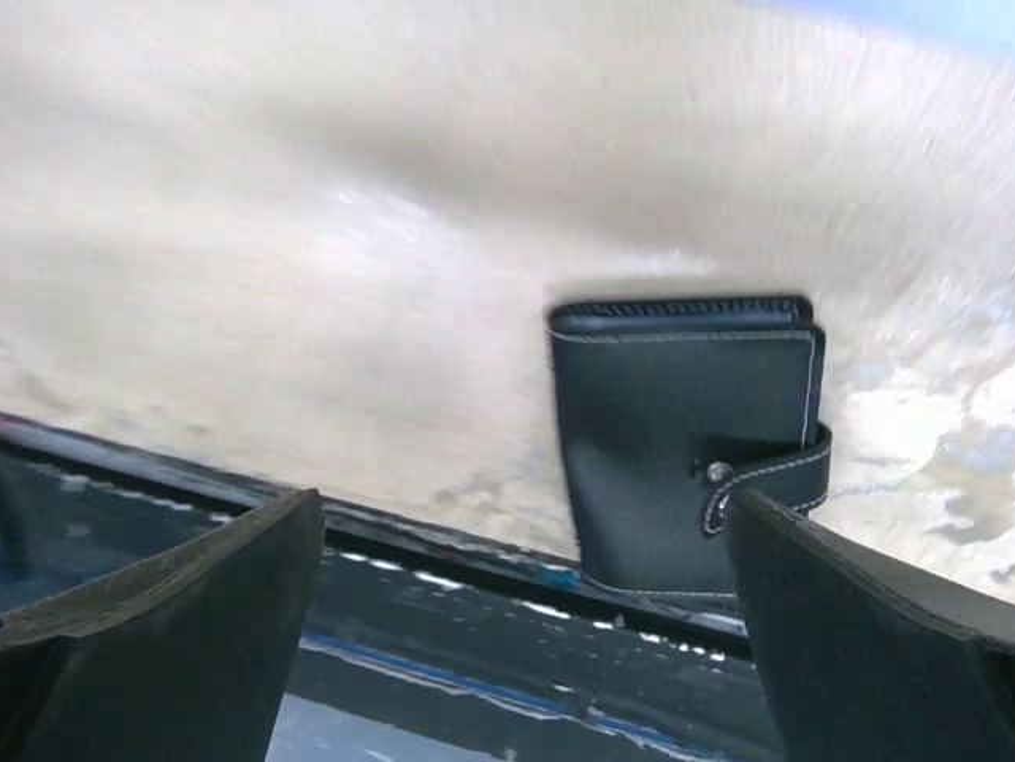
Q: Give me the width of the plain black pouch at 687,373, please. Measure in inches.
A: 3.2 inches
Q: Tell me how far into the scene the plain black pouch at 687,373 sits, measured from the camera. Measure in inches.
A: 7.9 inches
